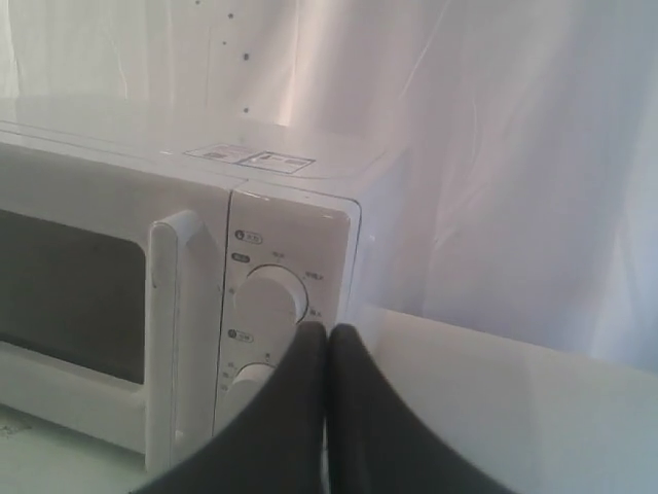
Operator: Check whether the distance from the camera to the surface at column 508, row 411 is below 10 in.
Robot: Nope.
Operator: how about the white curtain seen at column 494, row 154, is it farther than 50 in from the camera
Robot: Nope.
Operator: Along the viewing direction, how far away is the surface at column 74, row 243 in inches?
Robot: 14.9
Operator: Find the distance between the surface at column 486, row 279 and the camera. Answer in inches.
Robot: 29.7
